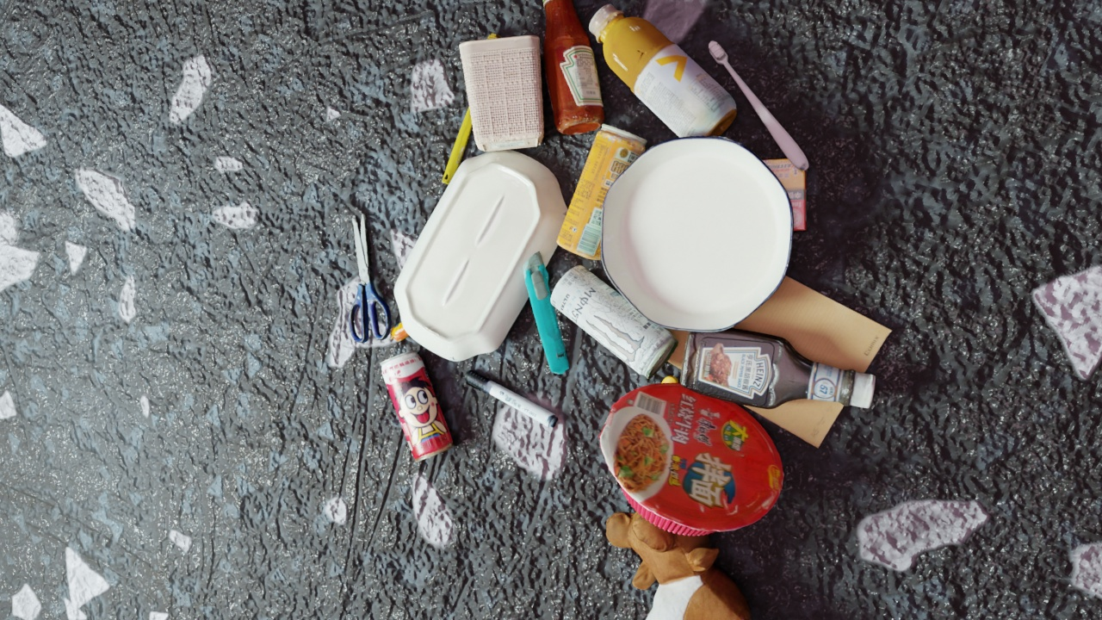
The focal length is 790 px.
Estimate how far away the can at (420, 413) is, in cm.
99.7
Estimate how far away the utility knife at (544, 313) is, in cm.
93.4
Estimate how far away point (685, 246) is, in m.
0.823
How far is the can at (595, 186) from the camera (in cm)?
89.8
